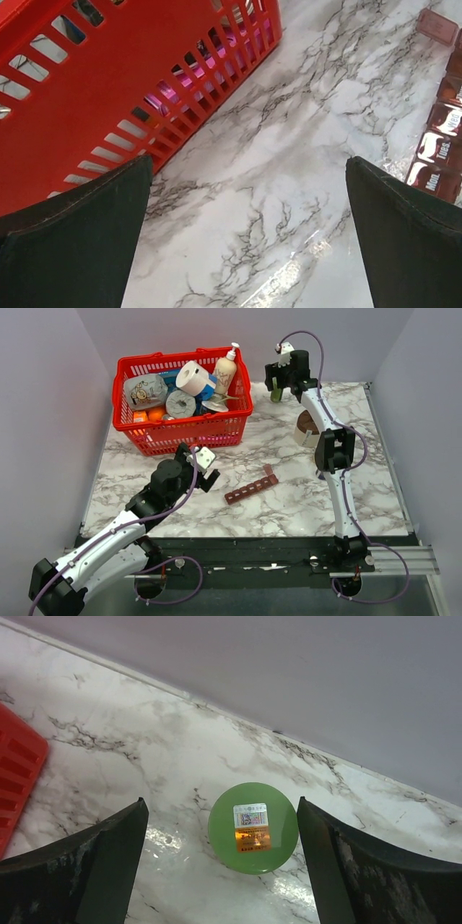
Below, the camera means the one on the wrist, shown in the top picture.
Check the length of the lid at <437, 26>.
3.9 cm
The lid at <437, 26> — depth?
32.2 cm
